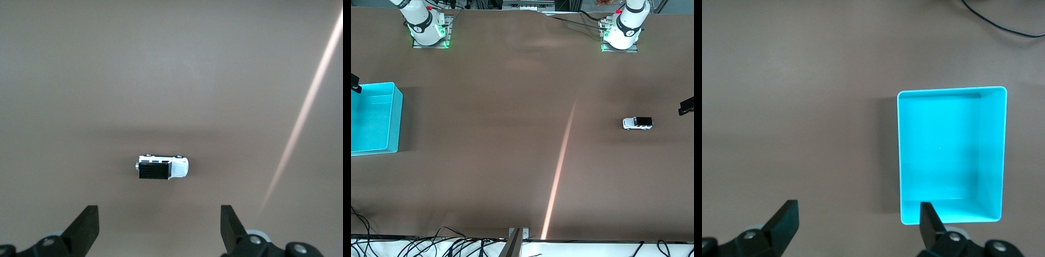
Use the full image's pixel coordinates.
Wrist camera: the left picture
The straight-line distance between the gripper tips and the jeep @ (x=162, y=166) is 33.7 cm.
